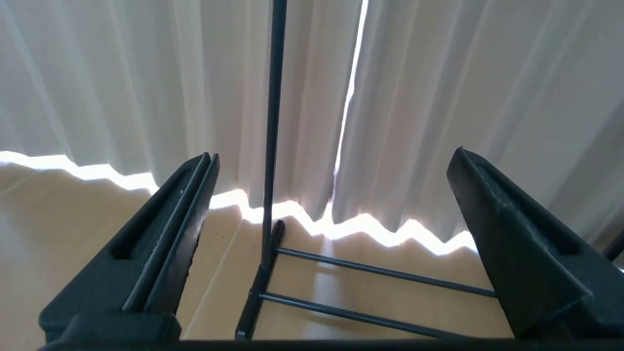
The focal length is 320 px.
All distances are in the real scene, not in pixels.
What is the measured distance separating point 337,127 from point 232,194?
1.486ft

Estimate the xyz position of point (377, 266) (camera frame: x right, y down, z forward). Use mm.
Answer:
(218, 277, 944)

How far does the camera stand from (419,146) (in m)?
0.859

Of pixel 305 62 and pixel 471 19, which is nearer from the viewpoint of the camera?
pixel 471 19

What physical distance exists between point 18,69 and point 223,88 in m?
0.682

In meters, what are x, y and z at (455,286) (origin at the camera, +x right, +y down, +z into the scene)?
(0.429, 0.319, 0.889)

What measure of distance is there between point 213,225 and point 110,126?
1.539 feet

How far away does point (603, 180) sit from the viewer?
81.4 centimetres

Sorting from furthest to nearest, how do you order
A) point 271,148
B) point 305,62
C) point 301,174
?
1. point 301,174
2. point 305,62
3. point 271,148

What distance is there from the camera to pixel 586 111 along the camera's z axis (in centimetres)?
73.2

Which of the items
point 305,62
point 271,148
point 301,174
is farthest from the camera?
point 301,174

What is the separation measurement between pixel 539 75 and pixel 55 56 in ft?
4.276

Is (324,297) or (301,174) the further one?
(301,174)

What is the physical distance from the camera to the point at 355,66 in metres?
0.786

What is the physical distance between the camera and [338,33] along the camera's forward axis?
0.747 m

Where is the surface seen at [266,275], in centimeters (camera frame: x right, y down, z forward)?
(-10.4, 27.3, 85.1)

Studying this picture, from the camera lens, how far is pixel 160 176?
1.103m

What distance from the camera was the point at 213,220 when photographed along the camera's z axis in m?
1.020

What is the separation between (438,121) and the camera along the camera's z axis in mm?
823

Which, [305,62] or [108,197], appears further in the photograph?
[108,197]

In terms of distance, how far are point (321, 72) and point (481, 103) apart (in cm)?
40.8

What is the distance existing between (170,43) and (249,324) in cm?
75.3

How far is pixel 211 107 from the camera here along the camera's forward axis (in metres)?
0.925
